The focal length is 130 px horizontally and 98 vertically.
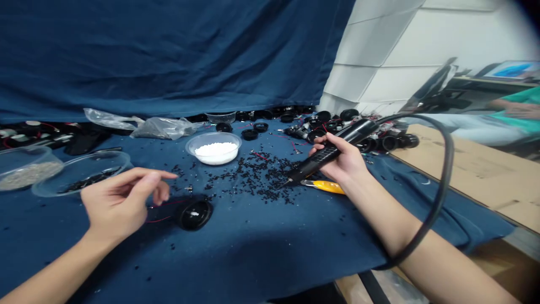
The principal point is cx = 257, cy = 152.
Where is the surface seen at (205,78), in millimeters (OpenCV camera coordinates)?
(-176, -332, 454)

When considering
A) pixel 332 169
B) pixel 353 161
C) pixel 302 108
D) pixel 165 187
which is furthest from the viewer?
pixel 302 108

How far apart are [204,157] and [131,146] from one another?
279 millimetres

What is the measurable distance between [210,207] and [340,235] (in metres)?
0.23

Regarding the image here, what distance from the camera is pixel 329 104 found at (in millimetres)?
609

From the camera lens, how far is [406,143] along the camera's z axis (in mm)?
390

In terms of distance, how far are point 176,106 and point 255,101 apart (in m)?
0.30

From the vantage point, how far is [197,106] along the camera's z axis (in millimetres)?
526

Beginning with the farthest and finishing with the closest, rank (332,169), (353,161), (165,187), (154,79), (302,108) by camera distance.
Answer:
1. (302,108)
2. (154,79)
3. (332,169)
4. (353,161)
5. (165,187)

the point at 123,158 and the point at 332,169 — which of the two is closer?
the point at 332,169

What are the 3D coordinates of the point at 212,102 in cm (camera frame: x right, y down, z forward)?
(-17.4, -26.2, 52.5)

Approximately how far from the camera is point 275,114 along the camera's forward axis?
63.4 centimetres

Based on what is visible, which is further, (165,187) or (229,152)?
(229,152)

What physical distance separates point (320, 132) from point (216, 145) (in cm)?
32.7

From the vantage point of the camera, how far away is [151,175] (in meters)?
0.16

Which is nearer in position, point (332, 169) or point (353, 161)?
point (353, 161)

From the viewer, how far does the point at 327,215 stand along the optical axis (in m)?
0.25

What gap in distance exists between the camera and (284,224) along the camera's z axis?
0.778 ft

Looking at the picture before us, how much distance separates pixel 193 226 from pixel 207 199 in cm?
6.4

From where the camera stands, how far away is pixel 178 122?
1.593 ft

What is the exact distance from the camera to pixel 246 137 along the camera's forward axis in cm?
46.3

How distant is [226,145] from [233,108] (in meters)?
0.26

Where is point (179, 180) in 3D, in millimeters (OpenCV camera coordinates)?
(-185, 87, 319)
